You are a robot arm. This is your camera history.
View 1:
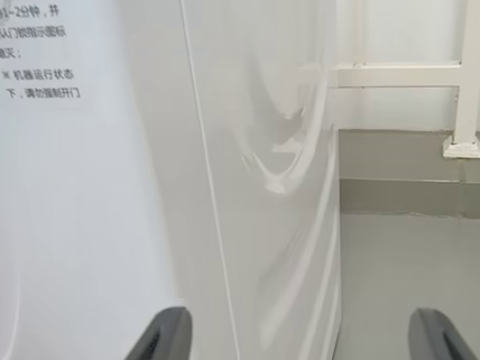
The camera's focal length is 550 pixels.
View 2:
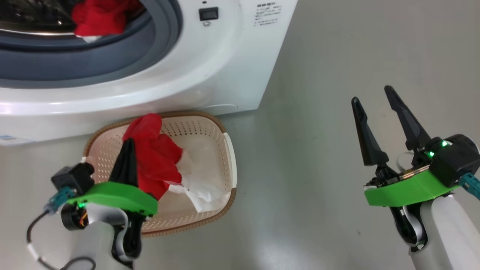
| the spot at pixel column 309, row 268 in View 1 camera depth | 47 centimeters. |
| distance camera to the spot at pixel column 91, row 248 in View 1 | 22 centimeters. |
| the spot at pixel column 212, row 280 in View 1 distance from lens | 25 centimeters. |
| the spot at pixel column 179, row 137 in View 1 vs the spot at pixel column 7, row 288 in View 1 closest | The spot at pixel column 179, row 137 in View 1. |
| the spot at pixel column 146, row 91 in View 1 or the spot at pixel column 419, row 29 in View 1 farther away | The spot at pixel column 419, row 29 in View 1. |
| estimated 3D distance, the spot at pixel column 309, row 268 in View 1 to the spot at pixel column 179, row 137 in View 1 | 28 centimeters. |
